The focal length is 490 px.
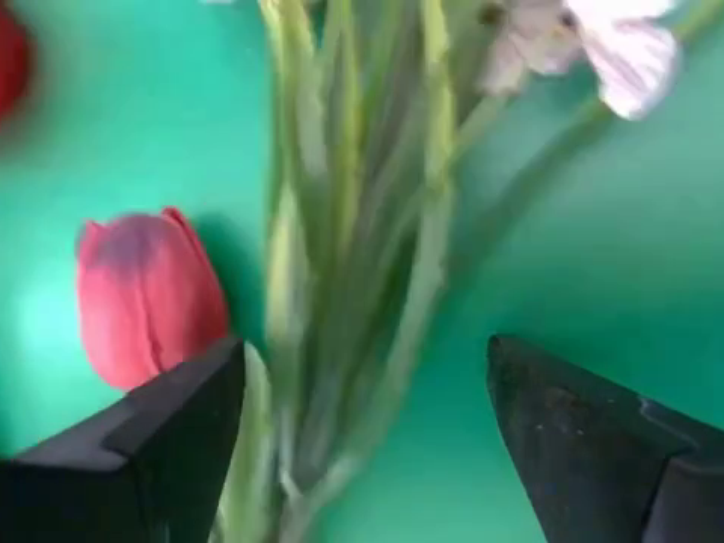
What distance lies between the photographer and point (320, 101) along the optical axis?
0.109 meters

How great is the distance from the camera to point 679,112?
101 millimetres

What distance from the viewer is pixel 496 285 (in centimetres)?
11.4

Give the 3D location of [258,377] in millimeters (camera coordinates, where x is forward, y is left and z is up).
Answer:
(122, 26, -27)

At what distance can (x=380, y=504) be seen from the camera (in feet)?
0.409

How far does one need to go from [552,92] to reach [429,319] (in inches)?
2.25

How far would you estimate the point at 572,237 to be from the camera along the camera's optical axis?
0.109 meters

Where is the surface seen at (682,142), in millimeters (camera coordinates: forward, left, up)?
(101, -64, 26)

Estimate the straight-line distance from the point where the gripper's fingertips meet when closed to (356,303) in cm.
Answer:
1.2

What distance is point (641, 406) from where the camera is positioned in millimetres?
71

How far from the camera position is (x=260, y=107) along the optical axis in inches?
4.92

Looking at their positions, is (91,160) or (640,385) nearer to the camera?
(640,385)

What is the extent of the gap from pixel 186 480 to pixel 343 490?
6.8 cm

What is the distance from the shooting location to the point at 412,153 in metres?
0.111

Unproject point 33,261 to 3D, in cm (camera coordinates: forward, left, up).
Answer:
(15.6, 11.1, 0.3)

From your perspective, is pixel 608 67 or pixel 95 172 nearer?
pixel 608 67

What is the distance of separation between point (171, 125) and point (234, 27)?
32 mm

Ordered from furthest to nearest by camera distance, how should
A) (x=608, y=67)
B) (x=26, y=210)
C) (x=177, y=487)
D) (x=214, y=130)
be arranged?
1. (x=26, y=210)
2. (x=214, y=130)
3. (x=608, y=67)
4. (x=177, y=487)

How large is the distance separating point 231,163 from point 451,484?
0.323 ft

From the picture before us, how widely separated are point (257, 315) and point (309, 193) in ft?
0.122

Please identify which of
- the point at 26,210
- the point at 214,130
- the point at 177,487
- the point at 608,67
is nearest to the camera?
the point at 177,487

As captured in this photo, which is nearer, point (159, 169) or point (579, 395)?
point (579, 395)

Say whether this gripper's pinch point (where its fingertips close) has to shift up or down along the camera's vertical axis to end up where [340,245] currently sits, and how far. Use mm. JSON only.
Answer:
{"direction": "up", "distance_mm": 24}

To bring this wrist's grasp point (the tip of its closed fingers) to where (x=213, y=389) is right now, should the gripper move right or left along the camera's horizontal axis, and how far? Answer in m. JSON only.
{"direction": "left", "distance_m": 0.027}

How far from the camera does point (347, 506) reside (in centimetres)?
12.8

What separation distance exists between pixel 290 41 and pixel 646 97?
2.89 inches

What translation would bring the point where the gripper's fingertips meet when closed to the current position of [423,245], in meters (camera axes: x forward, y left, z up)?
(0.003, -0.012, 0.024)
